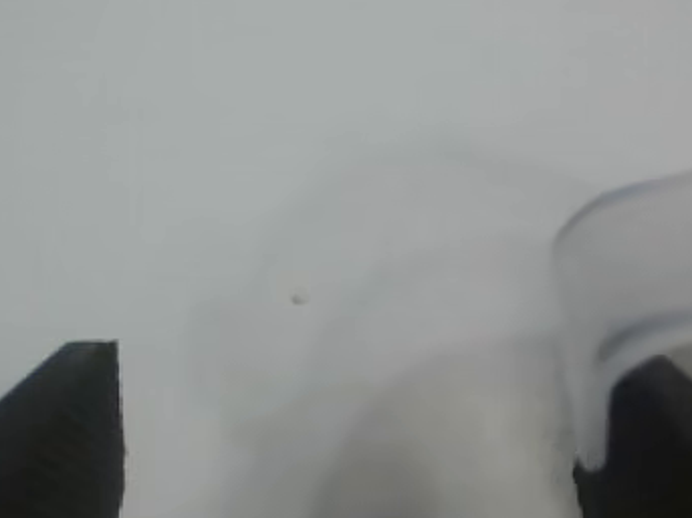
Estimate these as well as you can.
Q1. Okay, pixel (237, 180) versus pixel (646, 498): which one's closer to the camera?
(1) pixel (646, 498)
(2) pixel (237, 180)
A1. (1)

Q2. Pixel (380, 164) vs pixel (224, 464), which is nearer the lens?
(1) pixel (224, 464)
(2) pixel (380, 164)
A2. (1)

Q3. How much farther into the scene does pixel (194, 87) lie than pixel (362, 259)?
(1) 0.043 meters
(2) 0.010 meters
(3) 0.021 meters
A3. (1)

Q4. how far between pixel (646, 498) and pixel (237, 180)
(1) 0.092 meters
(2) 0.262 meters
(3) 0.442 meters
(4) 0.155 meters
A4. (4)

